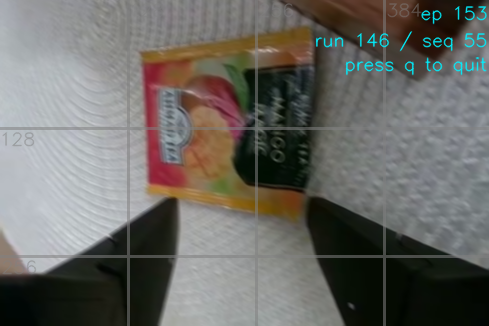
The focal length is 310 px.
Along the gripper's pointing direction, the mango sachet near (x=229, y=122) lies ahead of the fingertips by 1.5 centimetres.
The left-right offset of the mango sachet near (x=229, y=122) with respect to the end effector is 0.7 centimetres left.
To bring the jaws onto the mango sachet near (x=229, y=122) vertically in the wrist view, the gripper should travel 2.8 centimetres up.
